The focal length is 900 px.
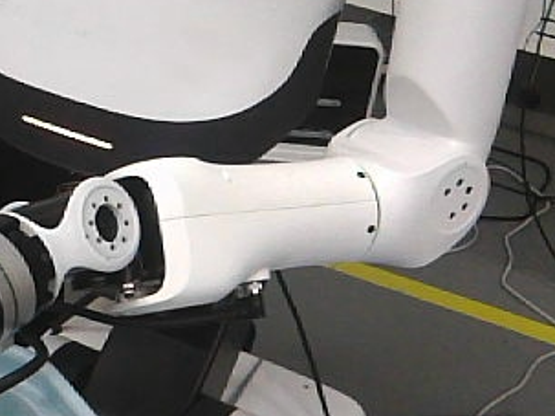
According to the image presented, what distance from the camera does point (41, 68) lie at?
2.064 feet

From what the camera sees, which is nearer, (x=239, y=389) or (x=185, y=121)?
(x=185, y=121)

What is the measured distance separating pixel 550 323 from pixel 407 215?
1.42 m

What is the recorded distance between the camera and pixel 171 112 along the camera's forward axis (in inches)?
24.23

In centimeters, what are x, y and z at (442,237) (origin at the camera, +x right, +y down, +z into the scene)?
(11.0, 2.0, 62.0)

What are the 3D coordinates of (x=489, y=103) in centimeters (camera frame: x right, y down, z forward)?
(13.9, -6.9, 61.7)

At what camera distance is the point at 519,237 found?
2188 mm

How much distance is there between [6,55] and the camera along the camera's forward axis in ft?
2.09

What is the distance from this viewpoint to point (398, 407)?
1643mm

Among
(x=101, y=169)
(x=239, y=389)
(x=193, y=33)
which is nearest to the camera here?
(x=193, y=33)

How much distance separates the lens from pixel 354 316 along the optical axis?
184.6 centimetres

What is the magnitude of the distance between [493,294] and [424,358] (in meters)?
0.29

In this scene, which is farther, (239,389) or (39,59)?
(239,389)

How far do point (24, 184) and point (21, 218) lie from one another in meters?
0.49

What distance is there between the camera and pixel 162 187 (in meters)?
0.52

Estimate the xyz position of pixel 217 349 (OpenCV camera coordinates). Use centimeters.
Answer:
(-6.7, 15.7, 99.6)

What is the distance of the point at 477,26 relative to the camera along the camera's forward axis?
23.14 inches

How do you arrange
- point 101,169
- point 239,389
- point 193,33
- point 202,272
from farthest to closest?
point 239,389
point 101,169
point 193,33
point 202,272

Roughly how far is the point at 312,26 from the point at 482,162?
148 mm

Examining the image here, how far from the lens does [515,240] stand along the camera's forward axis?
7.123 ft

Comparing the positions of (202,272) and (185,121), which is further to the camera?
(185,121)

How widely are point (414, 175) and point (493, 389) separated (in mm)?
1224

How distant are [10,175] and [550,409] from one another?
3.852 ft
